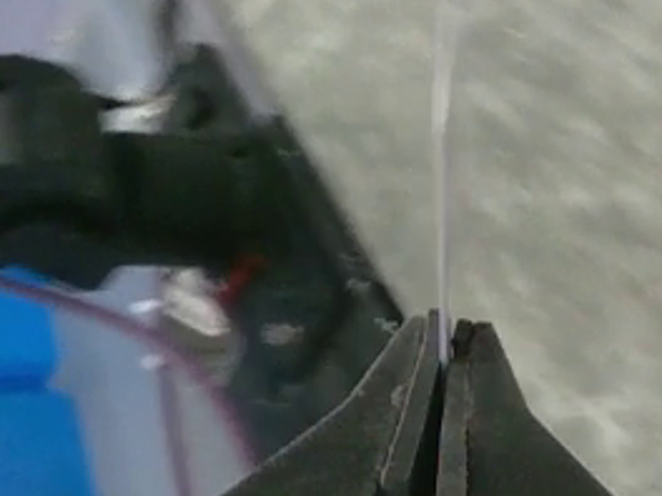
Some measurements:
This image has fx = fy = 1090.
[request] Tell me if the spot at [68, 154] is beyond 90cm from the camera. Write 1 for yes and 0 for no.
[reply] 0
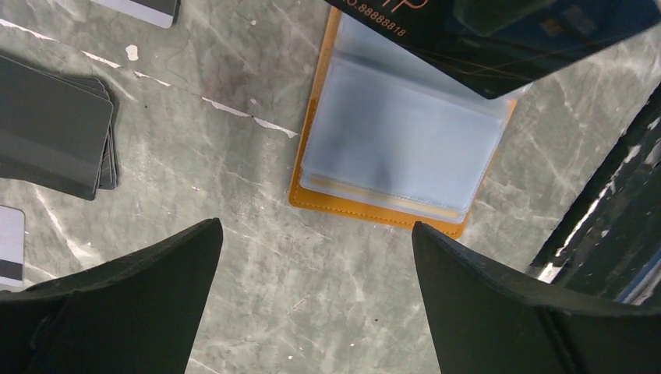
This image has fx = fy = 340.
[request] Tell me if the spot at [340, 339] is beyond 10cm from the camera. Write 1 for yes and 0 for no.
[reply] 1
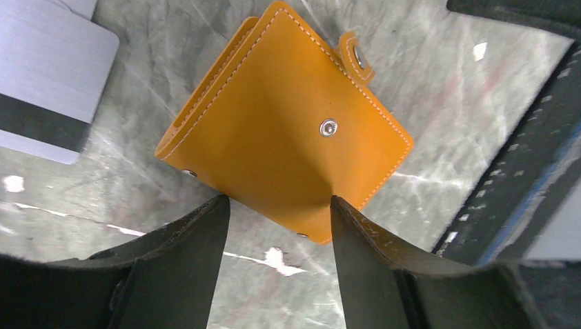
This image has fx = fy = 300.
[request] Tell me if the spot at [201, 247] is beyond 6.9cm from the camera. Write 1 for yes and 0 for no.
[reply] 1
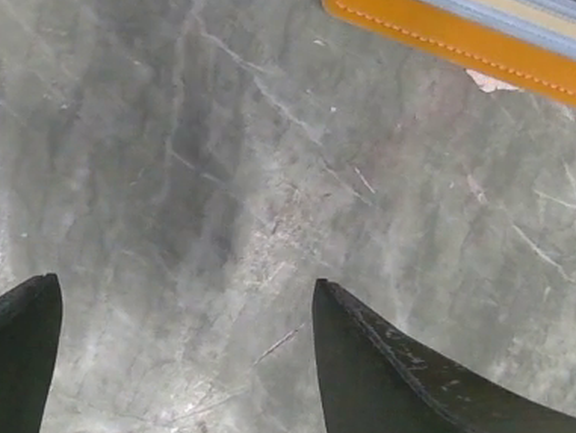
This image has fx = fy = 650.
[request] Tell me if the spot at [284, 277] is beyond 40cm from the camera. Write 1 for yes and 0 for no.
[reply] 0
